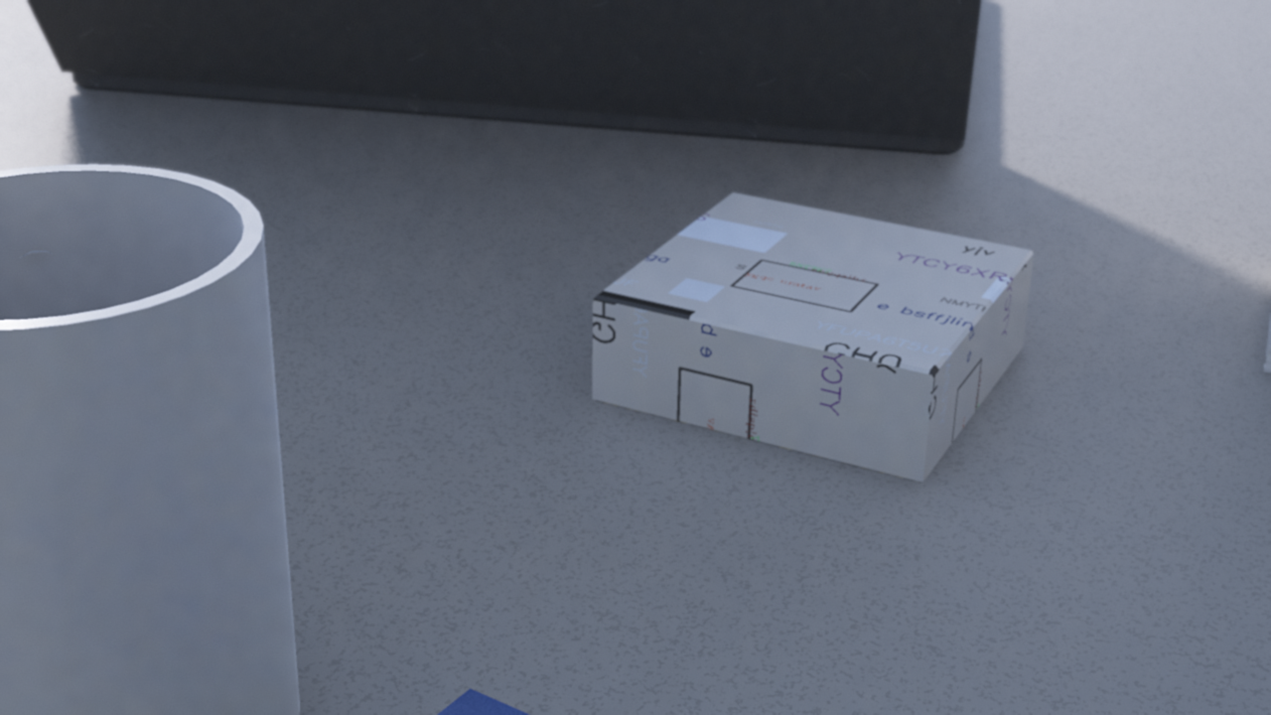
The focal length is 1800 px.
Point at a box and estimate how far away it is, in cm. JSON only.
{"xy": [814, 332], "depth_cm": 41.7}
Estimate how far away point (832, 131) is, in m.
0.62
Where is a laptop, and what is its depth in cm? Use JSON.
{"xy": [555, 62], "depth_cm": 61.0}
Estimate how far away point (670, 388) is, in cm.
43.4
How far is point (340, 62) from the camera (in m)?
0.63
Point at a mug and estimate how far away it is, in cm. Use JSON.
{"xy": [139, 450], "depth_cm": 27.0}
